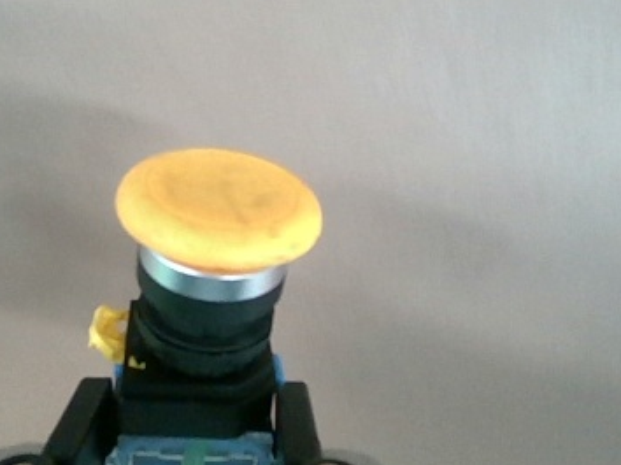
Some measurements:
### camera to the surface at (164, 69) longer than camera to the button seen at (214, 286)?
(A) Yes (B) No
(A) Yes

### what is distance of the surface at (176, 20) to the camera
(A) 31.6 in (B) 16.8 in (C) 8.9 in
(C) 8.9 in

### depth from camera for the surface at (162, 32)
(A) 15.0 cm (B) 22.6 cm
(B) 22.6 cm

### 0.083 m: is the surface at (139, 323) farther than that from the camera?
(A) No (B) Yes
(B) Yes

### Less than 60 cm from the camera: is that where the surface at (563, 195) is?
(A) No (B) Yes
(B) Yes

